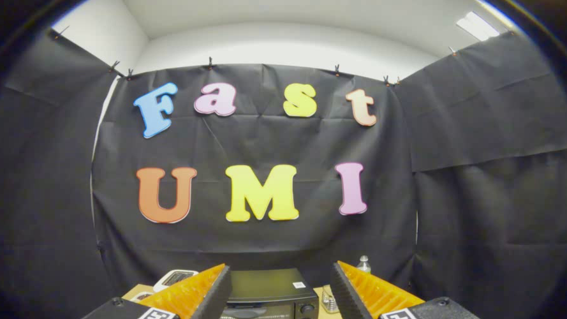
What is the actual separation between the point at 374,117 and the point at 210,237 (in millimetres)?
1253

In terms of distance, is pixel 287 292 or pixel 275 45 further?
pixel 275 45

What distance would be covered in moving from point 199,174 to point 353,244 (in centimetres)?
88.2

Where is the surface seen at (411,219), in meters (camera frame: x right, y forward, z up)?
(0.747, 1.003, -0.370)

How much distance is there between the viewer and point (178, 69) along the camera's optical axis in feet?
3.842

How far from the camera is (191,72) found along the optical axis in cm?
118.2

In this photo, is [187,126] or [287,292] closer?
[287,292]

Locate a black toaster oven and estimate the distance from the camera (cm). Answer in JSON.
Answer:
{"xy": [268, 304], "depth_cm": 37.4}

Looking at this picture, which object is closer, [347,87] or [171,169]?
[171,169]

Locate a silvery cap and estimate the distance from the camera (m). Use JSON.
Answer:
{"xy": [363, 264], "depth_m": 0.626}

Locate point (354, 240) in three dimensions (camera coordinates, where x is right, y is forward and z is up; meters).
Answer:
(0.370, 0.946, -0.465)

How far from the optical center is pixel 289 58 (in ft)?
4.478

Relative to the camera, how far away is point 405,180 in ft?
3.576

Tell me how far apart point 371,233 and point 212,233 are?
0.813m

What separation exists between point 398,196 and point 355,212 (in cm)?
31.6

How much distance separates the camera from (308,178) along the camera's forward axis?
1059 mm

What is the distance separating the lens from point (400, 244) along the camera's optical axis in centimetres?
95.1

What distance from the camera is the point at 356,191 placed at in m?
1.033

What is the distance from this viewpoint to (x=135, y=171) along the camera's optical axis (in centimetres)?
89.5
